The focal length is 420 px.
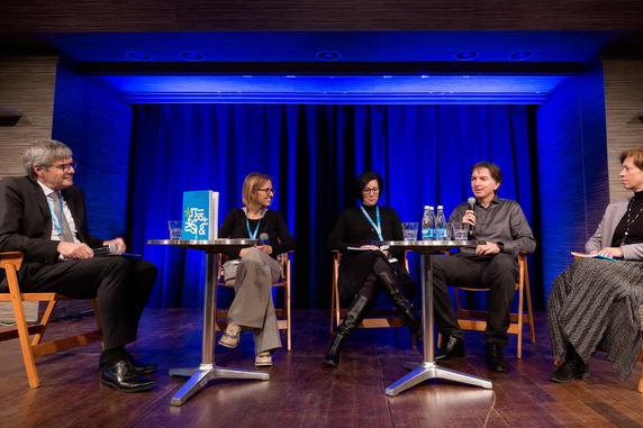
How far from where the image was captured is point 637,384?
6.86ft

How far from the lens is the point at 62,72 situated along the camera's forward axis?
4327mm

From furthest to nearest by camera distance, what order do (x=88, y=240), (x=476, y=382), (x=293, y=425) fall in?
(x=88, y=240)
(x=476, y=382)
(x=293, y=425)

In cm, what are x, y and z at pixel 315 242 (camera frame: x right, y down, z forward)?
(-7, 36, 527)

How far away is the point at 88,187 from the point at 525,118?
533 centimetres

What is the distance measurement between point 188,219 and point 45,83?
10.9ft

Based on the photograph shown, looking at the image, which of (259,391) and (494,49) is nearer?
(259,391)

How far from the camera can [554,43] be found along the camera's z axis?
383 centimetres

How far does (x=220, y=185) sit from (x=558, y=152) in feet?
13.5

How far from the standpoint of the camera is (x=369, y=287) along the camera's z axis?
2622 mm

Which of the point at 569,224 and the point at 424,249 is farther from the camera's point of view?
the point at 569,224

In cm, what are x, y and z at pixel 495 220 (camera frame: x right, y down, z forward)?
(124, 5, 293)

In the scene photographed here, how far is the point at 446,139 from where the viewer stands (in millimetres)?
5360

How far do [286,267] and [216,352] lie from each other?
2.55ft

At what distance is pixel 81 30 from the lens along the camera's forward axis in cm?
385

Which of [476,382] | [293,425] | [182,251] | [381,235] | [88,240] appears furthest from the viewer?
[182,251]

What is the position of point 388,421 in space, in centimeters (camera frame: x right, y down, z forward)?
(27, 83, 165)

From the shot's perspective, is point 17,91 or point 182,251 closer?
point 17,91

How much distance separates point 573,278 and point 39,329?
3.11 metres

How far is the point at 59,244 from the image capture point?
2199 mm

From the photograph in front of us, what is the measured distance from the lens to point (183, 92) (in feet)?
17.6

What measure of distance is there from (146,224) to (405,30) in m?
3.90

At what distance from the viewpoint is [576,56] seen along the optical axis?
162 inches
